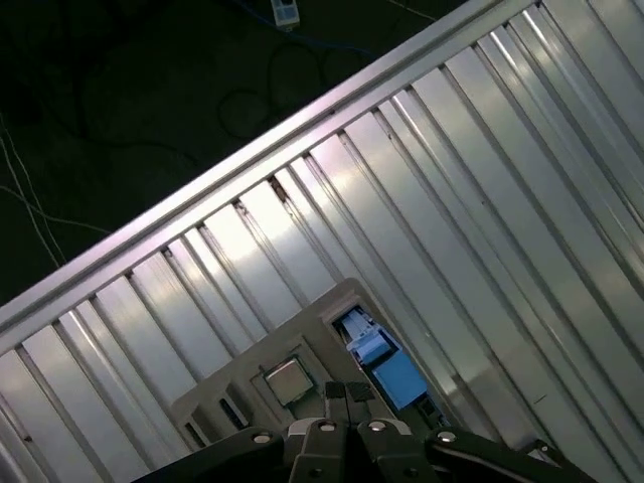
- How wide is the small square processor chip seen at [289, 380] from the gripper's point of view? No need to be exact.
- around 3 centimeters
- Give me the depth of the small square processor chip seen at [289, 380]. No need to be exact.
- around 35 centimeters
